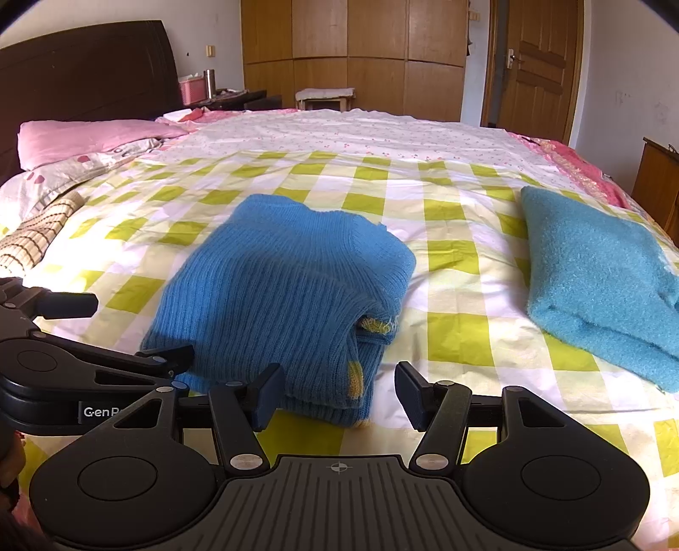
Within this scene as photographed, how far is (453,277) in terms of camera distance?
29.7 centimetres

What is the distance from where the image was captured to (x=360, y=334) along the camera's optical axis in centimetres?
19.3

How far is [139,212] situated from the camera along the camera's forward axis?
1.353ft

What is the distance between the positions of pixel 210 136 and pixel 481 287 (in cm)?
97.1

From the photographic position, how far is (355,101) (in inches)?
78.97

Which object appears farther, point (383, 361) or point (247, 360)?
point (383, 361)

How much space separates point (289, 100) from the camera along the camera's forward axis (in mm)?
2079

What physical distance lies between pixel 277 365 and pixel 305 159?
0.55 metres

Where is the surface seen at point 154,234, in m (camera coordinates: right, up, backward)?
(-0.251, 0.078, -0.370)

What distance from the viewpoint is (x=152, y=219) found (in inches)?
15.67

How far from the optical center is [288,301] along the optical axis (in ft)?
0.63

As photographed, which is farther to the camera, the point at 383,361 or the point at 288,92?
the point at 288,92

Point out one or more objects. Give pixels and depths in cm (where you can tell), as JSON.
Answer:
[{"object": "wooden door", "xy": [535, 64], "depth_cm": 172.5}, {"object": "dark headboard", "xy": [85, 64]}, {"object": "wide bed", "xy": [425, 140], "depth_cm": 76.7}, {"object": "yellow-checked cover", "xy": [458, 331], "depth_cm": 25.0}]

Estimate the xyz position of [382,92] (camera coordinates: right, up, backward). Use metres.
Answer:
(0.301, 1.430, -1.926)

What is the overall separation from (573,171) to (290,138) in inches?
32.44

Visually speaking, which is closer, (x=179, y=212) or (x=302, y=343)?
(x=302, y=343)

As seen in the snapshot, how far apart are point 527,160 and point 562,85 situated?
2.35 metres

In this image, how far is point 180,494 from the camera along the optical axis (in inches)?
1.68
